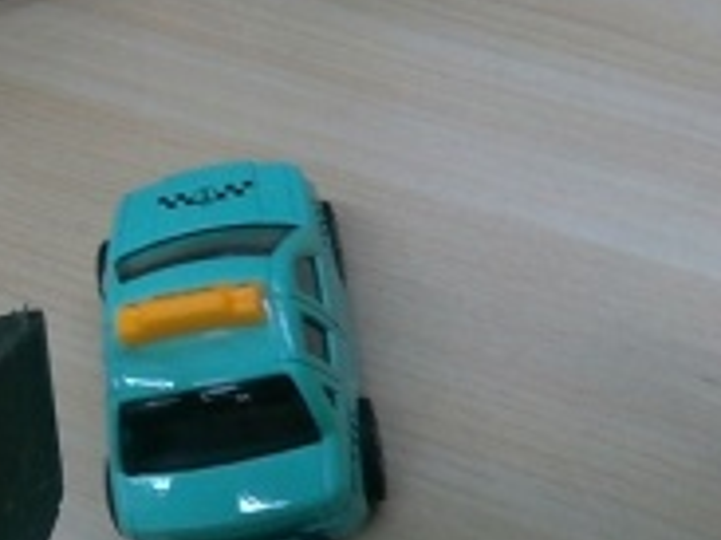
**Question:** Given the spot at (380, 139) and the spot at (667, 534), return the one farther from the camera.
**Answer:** the spot at (380, 139)

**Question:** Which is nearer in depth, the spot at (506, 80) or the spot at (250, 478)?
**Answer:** the spot at (250, 478)

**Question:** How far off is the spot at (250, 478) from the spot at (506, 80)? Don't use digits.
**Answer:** ten centimetres

